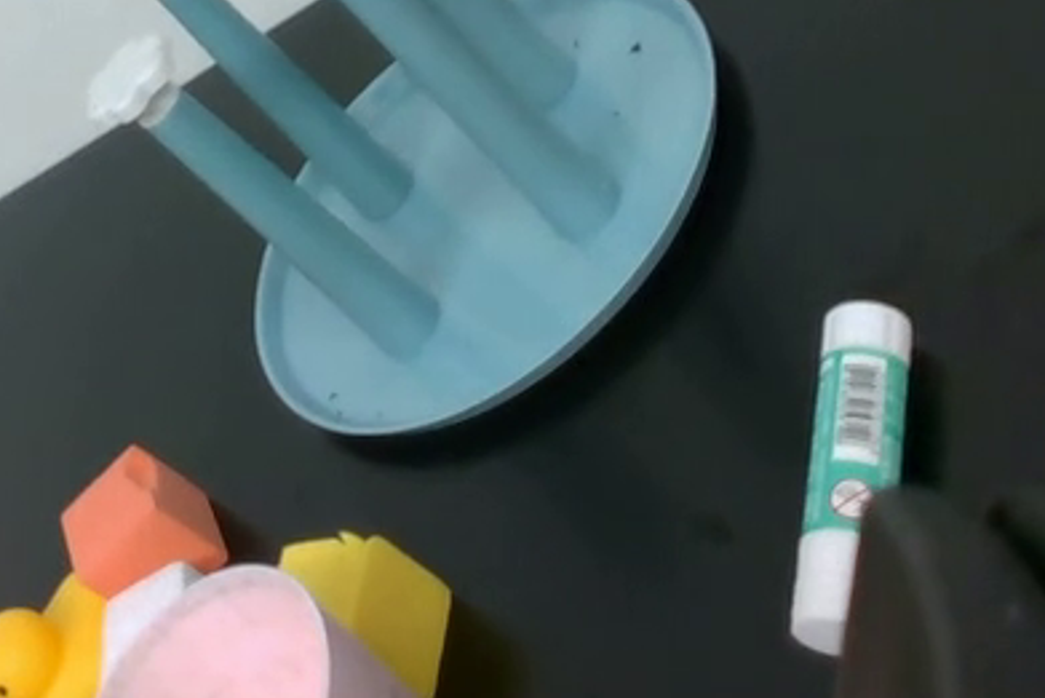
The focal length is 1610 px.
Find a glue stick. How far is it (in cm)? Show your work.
Pixel: (851, 469)
Opposite edges: (832, 656), (873, 303)
Size in pixels = √((873 − 832)² + (656 − 303)²) = 355 px
Real size ≈ 8.0 cm
Distance from the camera = focal length × real size / size in pixels = 1610 × 8.0 / 355 = 36.3 cm
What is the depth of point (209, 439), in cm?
52.5
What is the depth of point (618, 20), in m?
0.505
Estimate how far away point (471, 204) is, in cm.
49.4
